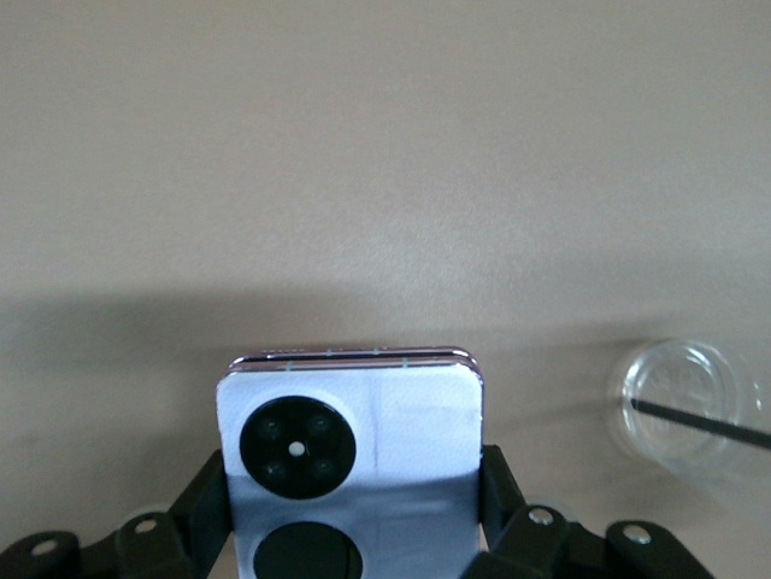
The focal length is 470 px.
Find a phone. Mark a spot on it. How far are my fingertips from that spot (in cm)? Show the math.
Where the fingertips would meet: at (357, 461), depth: about 16.4 cm
Phone: at (352, 446), depth: about 13.0 cm
Forward = object depth - fingertip depth = 13.0 - 16.4 = -3.4 cm
Right of the fingertips: about 0.1 cm
Down from the fingertips: about -1.6 cm
Straight-line distance = sqrt(forward^2 + right^2 + down^2) = sqrt((-3.4)^2 + 0.1^2 + (-1.6)^2) = 3.8 cm
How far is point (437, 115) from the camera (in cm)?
21.8
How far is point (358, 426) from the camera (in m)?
0.13
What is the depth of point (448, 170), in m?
0.22
